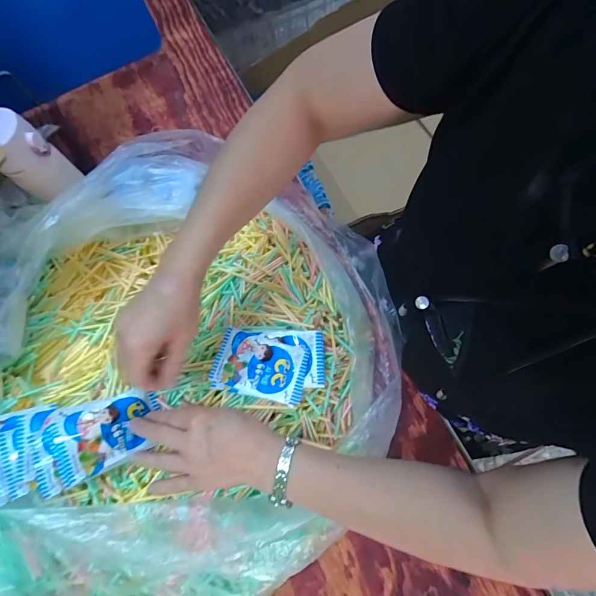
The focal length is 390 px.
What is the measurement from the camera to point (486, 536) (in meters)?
0.29

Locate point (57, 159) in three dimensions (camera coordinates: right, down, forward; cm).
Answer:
(-30.5, -17.6, 49.1)

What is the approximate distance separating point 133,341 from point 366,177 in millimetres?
663

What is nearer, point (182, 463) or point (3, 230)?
point (182, 463)

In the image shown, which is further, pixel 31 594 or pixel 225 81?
pixel 225 81

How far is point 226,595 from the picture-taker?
1.344 ft

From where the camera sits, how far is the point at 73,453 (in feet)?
1.24

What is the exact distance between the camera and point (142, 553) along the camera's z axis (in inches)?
14.72

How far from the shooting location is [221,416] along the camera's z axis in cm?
38.5

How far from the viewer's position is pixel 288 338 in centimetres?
47.3

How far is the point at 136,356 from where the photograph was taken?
35.2 cm

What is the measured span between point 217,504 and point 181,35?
2.542 ft

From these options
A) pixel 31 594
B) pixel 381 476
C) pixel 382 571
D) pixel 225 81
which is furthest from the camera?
pixel 225 81

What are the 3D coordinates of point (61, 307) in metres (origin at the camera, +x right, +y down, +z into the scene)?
(-0.305, 0.013, 0.500)

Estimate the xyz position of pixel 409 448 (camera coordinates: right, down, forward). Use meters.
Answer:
(0.141, 0.191, 0.492)

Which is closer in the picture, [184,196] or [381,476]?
[381,476]

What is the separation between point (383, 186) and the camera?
34.02 inches

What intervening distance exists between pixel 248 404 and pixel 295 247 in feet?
0.70

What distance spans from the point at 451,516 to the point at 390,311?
8.74 inches

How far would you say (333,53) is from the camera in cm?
33.0

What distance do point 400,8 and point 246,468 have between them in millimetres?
399

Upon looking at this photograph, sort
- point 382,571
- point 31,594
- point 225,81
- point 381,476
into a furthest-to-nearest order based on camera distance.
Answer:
point 225,81
point 382,571
point 31,594
point 381,476

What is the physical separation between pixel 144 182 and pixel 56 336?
0.23 metres
